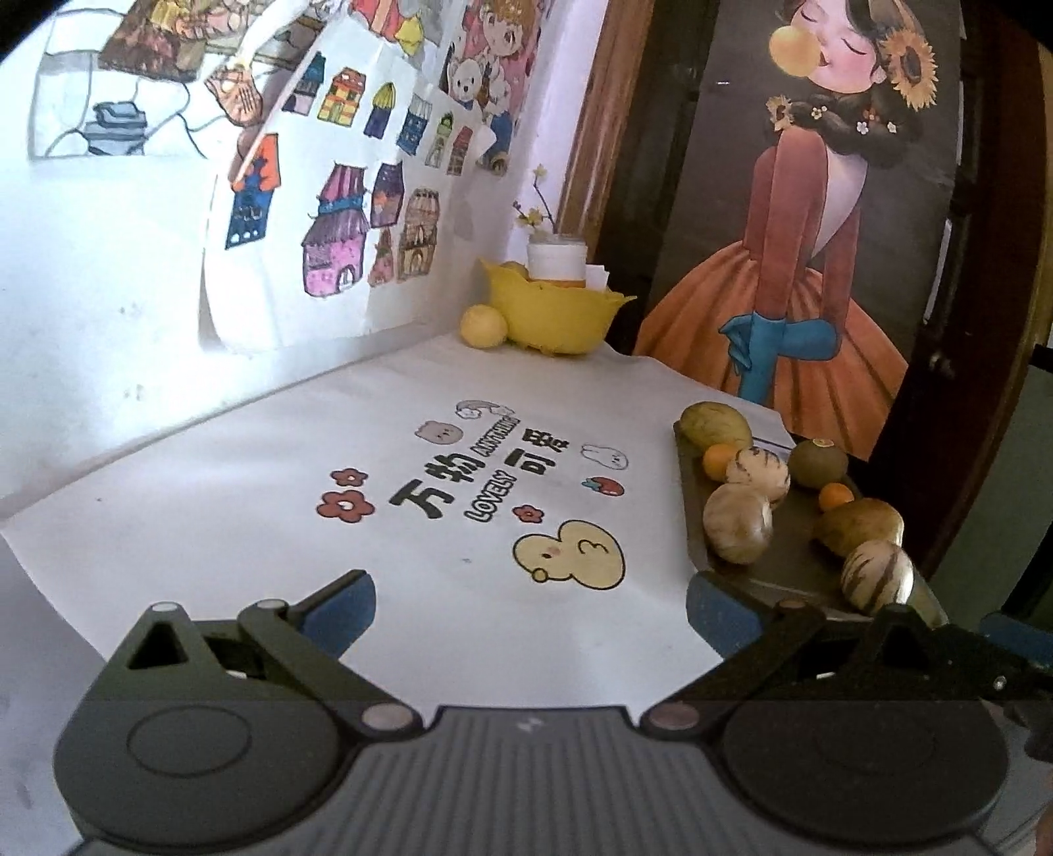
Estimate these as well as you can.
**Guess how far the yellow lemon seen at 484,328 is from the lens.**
23.1 inches.

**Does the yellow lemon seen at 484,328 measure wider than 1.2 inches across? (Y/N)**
Y.

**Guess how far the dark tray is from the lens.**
11.6 inches.

